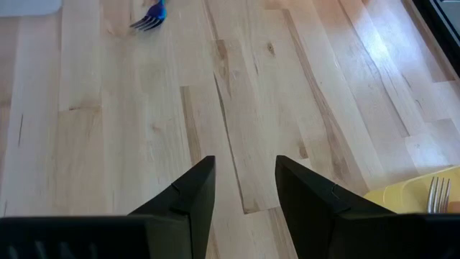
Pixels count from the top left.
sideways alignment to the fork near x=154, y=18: Left: 11.1 centimetres.
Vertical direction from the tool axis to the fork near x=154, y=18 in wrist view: Up.
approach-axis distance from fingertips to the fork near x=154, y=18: 24.2 centimetres.
